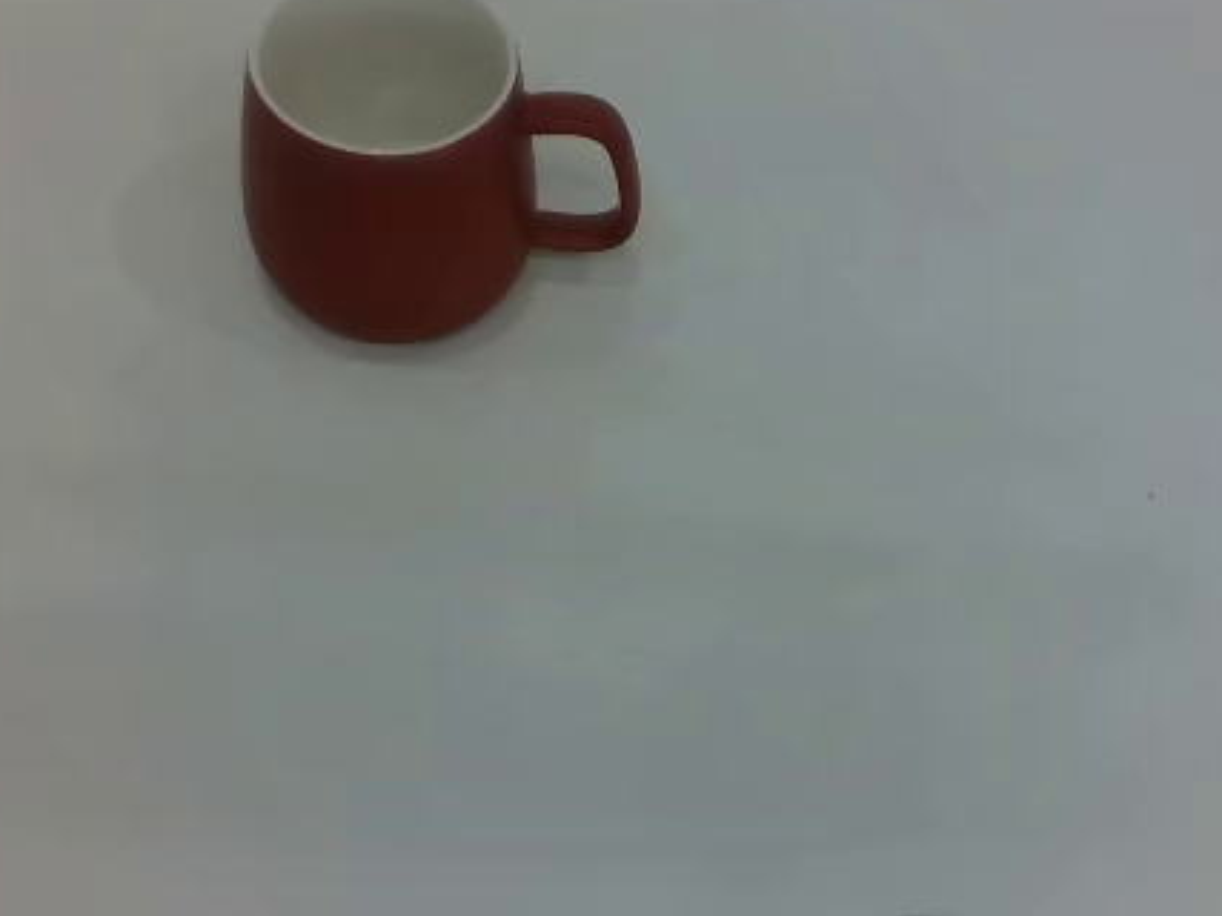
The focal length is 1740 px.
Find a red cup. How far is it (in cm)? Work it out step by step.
Pixel: (393, 121)
Endpoints: (250, 228), (521, 85)
Span in the image = sqrt((521 - 250)^2 + (228 - 85)^2) = 306 px
Real span: about 10.0 cm
Depth = focal length * real span / span in the image = 1740 * 10.0 / 306 = 56.9 cm
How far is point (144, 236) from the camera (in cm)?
58.5
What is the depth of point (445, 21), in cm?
55.7
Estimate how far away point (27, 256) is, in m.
0.577
